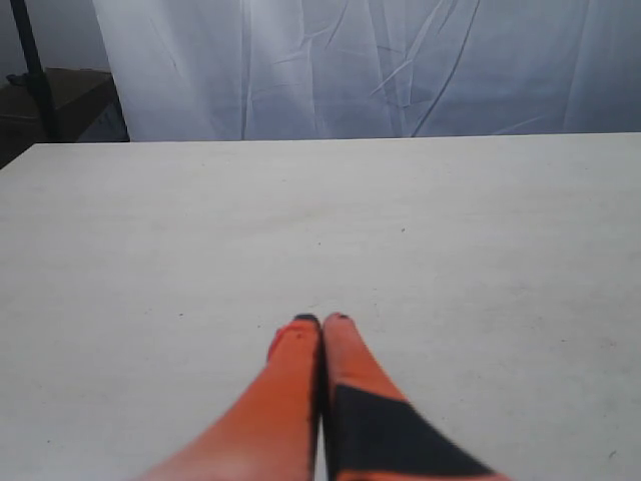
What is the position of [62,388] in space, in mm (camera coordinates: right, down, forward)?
(-173, 115, 336)

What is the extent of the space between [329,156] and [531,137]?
0.277m

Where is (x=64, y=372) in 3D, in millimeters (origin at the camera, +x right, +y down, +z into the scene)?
(-177, 107, 347)

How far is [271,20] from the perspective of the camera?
2.366 feet

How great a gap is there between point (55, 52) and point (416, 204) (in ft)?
2.443

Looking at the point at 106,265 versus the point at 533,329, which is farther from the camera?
the point at 106,265

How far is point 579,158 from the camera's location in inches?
24.03

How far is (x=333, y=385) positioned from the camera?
3.54 inches

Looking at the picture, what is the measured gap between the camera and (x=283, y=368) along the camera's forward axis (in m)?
0.089

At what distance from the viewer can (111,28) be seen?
0.706 meters

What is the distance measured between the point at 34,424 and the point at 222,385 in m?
0.117

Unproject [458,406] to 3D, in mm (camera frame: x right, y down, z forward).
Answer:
(89, 120, 317)

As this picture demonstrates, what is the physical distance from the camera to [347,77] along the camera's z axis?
76.5 centimetres

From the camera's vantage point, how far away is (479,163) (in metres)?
0.606

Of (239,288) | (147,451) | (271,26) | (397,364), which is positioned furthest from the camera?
(271,26)

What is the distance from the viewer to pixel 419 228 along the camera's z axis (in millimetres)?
488

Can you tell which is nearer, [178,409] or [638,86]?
[178,409]

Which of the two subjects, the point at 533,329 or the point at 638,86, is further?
the point at 638,86

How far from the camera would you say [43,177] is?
0.599 metres

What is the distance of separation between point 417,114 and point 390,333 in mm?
503

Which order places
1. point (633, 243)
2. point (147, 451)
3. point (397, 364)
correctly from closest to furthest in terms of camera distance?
point (147, 451)
point (397, 364)
point (633, 243)

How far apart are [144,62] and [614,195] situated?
0.641 meters

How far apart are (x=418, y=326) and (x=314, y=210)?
0.188 meters
